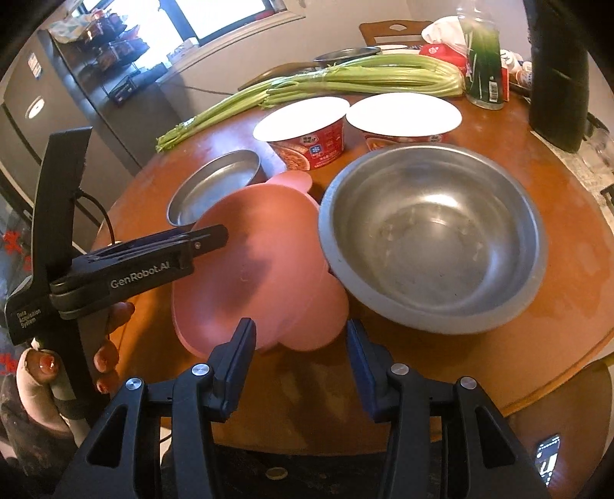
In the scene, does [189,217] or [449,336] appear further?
[189,217]

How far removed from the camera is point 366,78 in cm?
29.2

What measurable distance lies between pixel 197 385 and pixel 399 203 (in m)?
0.172

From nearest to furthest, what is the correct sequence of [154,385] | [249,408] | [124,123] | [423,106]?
[154,385] → [249,408] → [423,106] → [124,123]

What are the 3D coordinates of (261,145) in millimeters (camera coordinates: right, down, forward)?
(-64, -177, 323)

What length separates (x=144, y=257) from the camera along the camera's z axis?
101mm

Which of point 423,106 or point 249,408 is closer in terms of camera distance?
point 249,408

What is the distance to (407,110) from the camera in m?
0.176

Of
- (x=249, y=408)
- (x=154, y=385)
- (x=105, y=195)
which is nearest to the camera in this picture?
(x=154, y=385)

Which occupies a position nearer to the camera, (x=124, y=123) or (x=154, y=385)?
(x=154, y=385)

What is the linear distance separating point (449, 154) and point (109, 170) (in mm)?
1150

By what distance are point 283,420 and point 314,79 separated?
1.624ft

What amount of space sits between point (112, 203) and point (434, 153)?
1.275 metres

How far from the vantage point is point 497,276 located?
112mm

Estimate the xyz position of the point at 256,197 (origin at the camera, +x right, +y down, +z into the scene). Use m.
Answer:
(-0.039, -0.055, 0.191)

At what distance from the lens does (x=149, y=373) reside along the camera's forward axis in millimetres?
169

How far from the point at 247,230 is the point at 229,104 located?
1.548ft

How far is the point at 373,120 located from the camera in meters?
0.175

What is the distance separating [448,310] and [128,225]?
0.499 meters

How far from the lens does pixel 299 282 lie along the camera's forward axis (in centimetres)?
16.1

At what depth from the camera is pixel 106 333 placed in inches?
4.44

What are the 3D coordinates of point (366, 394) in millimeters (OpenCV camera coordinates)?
(22, 47, 72)

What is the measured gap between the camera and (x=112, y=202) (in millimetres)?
852
